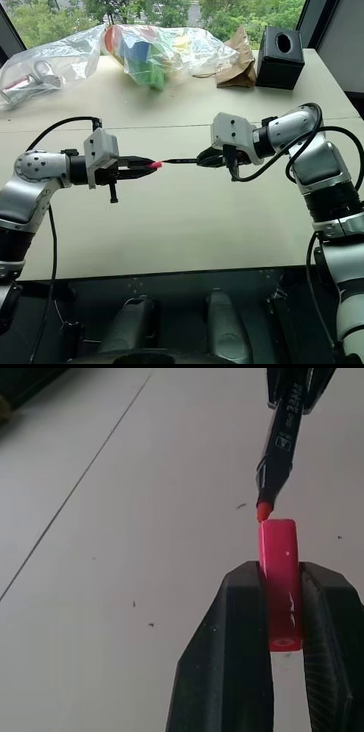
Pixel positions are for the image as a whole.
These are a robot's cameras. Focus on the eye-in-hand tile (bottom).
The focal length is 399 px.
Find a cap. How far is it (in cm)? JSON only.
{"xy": [279, 573], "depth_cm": 9.4}
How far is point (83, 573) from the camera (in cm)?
24.0
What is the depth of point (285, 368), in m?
0.143
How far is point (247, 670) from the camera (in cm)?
6.2
